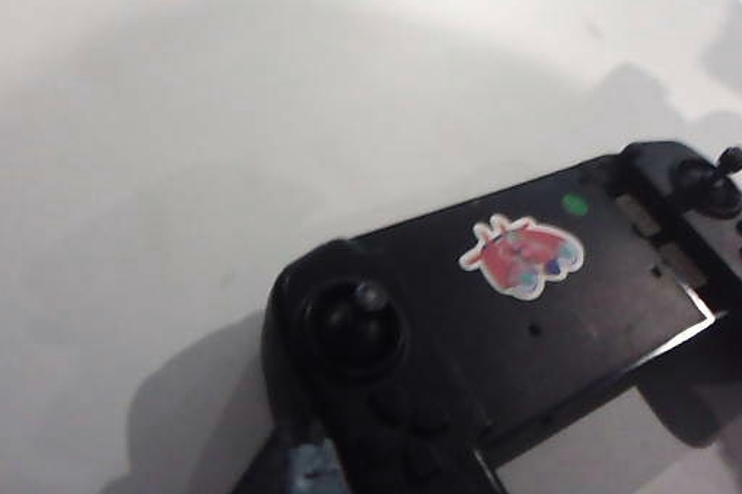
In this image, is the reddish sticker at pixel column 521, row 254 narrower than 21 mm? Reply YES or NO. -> NO
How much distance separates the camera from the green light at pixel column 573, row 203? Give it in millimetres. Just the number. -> 266
